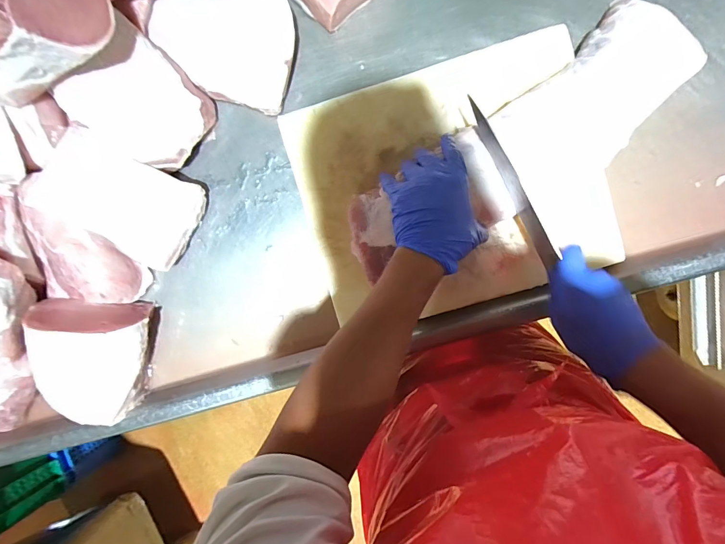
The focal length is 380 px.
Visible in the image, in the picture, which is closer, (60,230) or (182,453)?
(60,230)

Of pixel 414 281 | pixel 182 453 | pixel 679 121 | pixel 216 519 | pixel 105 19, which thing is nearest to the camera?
pixel 216 519

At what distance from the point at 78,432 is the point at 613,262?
75.6cm

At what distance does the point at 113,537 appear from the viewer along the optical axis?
1065 millimetres

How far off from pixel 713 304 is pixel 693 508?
1083mm

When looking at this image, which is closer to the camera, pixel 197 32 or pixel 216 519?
pixel 216 519

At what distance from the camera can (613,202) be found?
0.458m

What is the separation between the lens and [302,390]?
0.317 metres

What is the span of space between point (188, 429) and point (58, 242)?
1191mm

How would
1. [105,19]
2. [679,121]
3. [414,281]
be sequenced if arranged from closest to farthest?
[414,281] < [105,19] < [679,121]

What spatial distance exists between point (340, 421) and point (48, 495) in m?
1.441

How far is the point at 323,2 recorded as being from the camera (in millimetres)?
463

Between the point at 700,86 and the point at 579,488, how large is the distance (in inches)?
22.10

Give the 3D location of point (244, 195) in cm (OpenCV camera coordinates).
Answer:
(-16.3, -10.6, 53.1)

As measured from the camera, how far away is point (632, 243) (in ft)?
1.529

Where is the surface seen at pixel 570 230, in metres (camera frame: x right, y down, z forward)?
(0.265, -0.052, 0.467)

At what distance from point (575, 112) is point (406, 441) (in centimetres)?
42.2

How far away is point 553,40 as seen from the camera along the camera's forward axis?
0.459m

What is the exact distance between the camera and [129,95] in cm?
46.5

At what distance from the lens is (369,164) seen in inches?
19.29

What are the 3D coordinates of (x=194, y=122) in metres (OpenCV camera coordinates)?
(-0.213, -0.190, 0.494)

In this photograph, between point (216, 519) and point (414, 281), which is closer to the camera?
point (216, 519)

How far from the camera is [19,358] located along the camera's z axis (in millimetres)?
491
